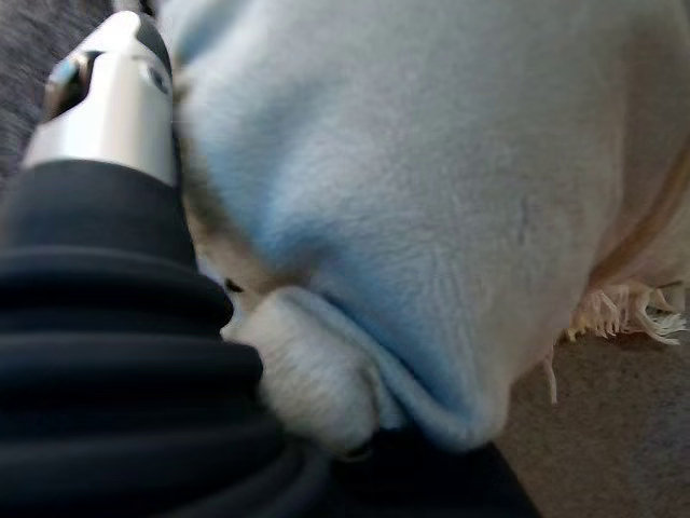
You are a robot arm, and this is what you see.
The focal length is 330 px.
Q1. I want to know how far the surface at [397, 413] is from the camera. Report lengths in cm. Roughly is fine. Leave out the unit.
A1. 7

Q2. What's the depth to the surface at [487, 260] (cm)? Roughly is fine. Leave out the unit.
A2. 7

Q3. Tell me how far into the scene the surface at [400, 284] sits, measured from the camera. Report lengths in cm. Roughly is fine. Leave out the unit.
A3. 7

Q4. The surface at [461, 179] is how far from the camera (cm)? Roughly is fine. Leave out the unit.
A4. 7

